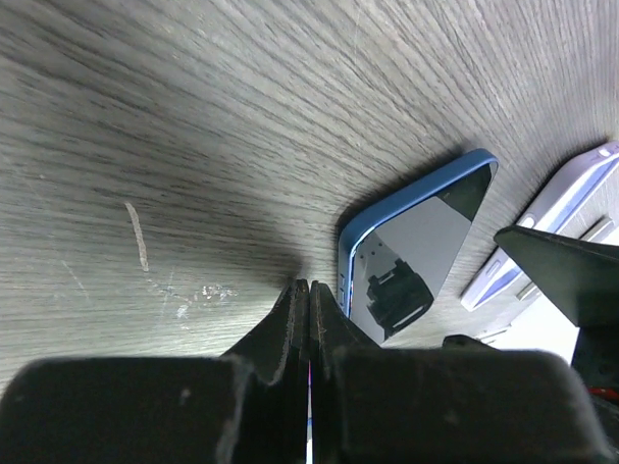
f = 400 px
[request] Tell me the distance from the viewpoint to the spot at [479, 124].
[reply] 14.4cm
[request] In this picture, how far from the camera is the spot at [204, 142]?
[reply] 8.3cm
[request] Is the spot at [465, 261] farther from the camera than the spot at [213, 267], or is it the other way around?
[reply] the spot at [465, 261]
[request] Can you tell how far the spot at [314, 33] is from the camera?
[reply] 8.0cm
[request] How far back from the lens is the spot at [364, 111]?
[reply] 10.4cm
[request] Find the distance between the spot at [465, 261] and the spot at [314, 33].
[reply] 21.3cm
